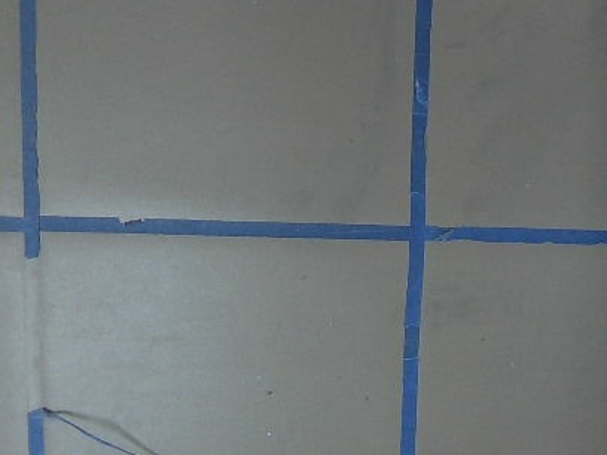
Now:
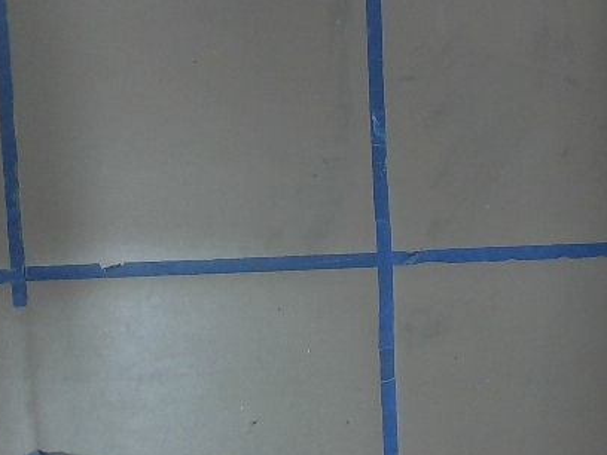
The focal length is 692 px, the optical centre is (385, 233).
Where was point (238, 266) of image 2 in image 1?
[265, 231]
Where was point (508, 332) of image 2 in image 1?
[538, 317]
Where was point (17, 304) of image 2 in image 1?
[29, 254]
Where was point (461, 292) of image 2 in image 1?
[494, 272]
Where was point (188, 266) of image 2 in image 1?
[212, 227]
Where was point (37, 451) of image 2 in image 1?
[42, 408]
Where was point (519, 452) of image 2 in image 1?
[540, 440]
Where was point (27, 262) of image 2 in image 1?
[42, 211]
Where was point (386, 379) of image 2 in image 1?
[409, 357]
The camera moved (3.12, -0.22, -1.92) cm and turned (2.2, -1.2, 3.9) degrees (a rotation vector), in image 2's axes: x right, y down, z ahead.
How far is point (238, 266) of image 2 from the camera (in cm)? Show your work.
In image 1: (265, 231)
Lens distortion: small
Corrected for the turn = (265, 231) rotated by (-2.2, 1.2, -3.9) degrees = (281, 265)
Disparity in x = 281 − 238 = 43 px
Pixels from centre = 281 − 385 = -104 px
Depth = (focal length × move right − pixels from centre × move ahead) ÷ disparity = (692 × 3.12 − (-104) × (-1.92)) ÷ 43 = (2159.04 − 199.68) ÷ 43 = 1959.36 ÷ 43 = 45.6 cm
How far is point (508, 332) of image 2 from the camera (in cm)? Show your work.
In image 1: (538, 317)
Lens distortion: small
Corrected for the turn = (538, 317) rotated by (-2.2, 1.2, -3.9) degrees = (560, 333)
Disparity in x = 560 − 508 = 52 px
Pixels from centre = 560 − 385 = 175 px
Depth = (focal length × move right − pixels from centre × move ahead) ÷ disparity = (692 × 3.12 − 175 × (-1.92)) ÷ 52 = (2159.04 − (-336)) ÷ 52 = 2495.04 ÷ 52 = 48.0 cm
